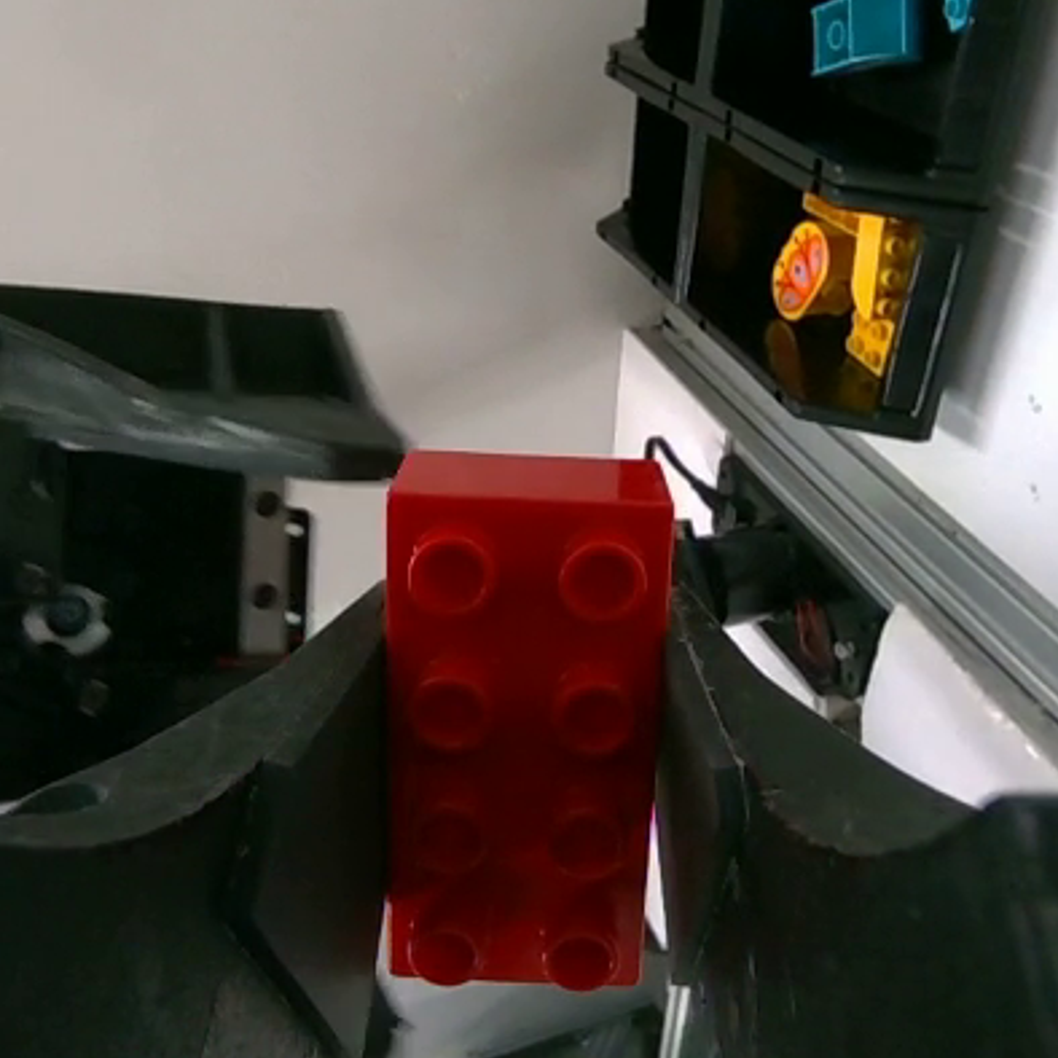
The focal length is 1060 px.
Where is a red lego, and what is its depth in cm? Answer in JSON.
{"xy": [527, 562], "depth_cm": 11.6}
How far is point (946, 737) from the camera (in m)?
0.572
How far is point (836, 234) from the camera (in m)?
0.564
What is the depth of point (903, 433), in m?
0.524
